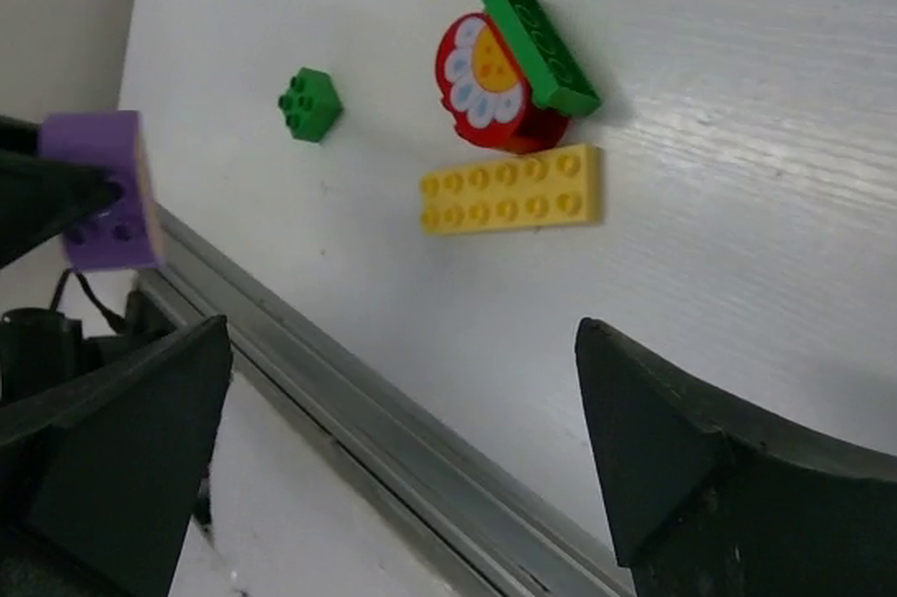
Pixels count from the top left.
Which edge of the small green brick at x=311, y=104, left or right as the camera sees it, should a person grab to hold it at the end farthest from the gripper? Left.
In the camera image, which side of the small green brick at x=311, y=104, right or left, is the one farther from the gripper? Left.
